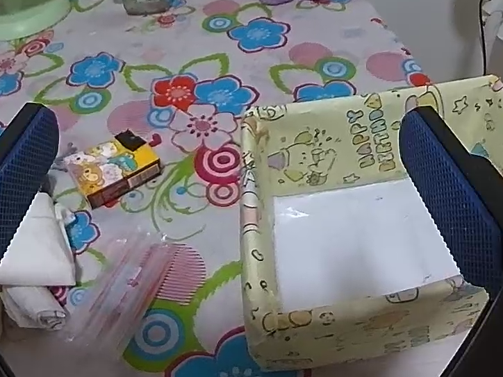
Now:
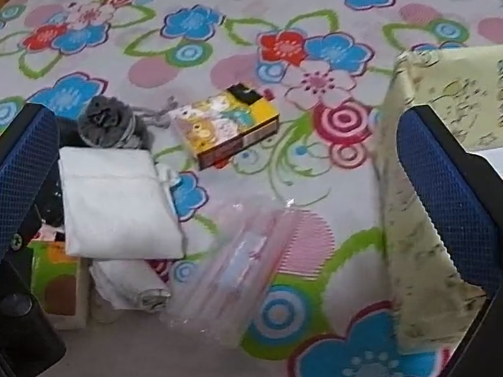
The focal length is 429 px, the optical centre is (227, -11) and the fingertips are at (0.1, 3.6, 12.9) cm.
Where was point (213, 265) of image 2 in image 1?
[97, 291]
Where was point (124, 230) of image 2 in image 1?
[26, 261]
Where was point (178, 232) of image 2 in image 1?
[72, 263]
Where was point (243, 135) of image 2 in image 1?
[127, 178]
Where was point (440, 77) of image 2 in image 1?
[287, 128]
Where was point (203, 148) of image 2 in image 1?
[92, 191]
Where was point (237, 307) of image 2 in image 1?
[117, 327]
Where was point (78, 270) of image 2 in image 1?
out of view
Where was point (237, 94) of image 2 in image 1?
[124, 140]
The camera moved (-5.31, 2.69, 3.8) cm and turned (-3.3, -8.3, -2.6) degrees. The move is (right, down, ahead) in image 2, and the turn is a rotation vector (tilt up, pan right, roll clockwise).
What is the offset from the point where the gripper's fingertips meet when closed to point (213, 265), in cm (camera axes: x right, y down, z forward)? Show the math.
Match in image 1: (97, 291)
Lens distortion: too large to triangulate
Depth by eye ≈ 22.4 cm
Right of the camera ≈ -0.9 cm
Down from the camera ≈ 17.0 cm
From the fingertips = (right, down, depth) - fingertips = (-0.9, 17.0, 22.4) - (0.1, 3.6, 12.9) = (-1.0, 13.4, 9.5) cm
Is that point where the fingertips would close? no
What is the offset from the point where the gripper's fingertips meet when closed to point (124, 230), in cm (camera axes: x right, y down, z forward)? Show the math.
Match in image 1: (26, 261)
Lens distortion: too large to triangulate
Depth by eye ≈ 21.7 cm
Right of the camera ≈ -6.0 cm
Down from the camera ≈ 14.1 cm
From the fingertips = (right, down, depth) - fingertips = (-6.0, 14.1, 21.7) - (0.1, 3.6, 12.9) = (-6.1, 10.5, 8.8) cm
Is that point where the fingertips would close? no
